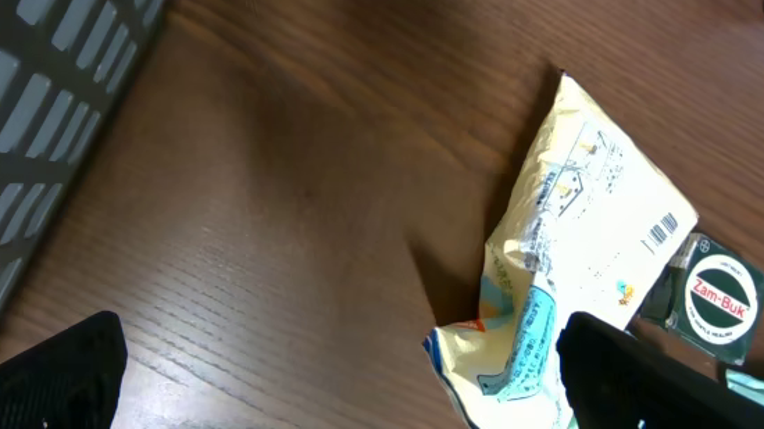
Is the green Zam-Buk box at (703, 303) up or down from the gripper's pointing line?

To aim directly at the green Zam-Buk box at (703, 303), the end effector must shift, in its own frame, down.

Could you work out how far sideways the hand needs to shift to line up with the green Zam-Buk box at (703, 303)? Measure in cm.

The lateral shift required before the jaws line up with the green Zam-Buk box at (703, 303) is 22.8 centimetres to the right.

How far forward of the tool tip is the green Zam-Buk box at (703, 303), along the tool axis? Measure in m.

The approach depth from the fingertips to the green Zam-Buk box at (703, 303) is about 0.145 metres.

